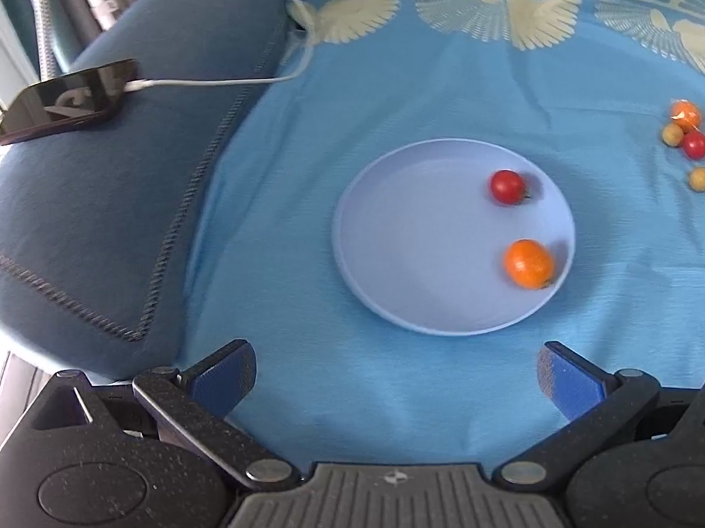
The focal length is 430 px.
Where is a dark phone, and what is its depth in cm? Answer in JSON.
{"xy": [69, 99], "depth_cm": 27.8}
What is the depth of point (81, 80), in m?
0.292
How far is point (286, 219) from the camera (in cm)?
39.0
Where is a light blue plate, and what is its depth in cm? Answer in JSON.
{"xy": [411, 252], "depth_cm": 35.7}
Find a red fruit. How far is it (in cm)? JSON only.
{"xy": [508, 185], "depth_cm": 36.4}
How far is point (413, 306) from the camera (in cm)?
32.6
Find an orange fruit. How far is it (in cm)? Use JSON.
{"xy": [528, 264], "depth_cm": 31.5}
